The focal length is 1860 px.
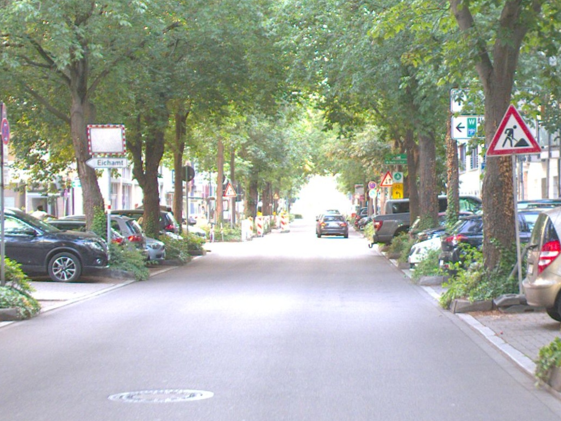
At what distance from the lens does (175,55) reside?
2128 inches

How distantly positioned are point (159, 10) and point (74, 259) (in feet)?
20.2

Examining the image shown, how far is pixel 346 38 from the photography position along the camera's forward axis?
136 feet

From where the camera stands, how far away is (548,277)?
23.6 m

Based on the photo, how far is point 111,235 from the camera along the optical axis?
42.8m

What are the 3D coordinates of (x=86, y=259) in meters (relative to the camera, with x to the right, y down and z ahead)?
(-4.41, 1.12, 42.68)

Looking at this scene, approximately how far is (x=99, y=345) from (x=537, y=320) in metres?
6.03

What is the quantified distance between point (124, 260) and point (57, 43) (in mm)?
5321

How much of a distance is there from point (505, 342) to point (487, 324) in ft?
8.42

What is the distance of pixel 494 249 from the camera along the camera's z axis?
30.1m

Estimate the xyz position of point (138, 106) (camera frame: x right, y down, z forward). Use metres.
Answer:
(-3.80, -2.77, 50.28)

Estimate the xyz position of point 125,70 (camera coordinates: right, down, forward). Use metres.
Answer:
(-3.74, -3.36, 45.20)

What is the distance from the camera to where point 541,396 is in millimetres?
14518

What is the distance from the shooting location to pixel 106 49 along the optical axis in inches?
1789

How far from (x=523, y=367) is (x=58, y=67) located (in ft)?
98.6

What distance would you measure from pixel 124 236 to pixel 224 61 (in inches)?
453

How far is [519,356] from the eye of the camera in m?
18.6

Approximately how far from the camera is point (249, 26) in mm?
53964
